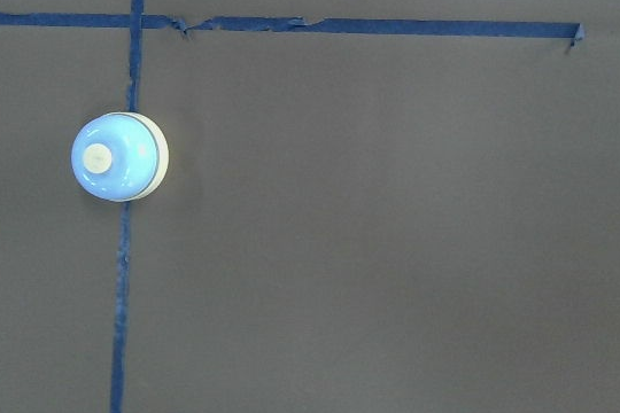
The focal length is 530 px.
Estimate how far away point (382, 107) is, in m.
0.365
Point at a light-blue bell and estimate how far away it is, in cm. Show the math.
Location: (119, 157)
Edges: (71, 157), (168, 157)
Size in the image = 168 − 71 = 97 px
Actual size ≈ 6.4 cm
Distance from the camera = focal length × actual size / size in the image = 530 × 6.4 / 97 = 35.0 cm
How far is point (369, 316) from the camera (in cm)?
36.6
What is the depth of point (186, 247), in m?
0.387
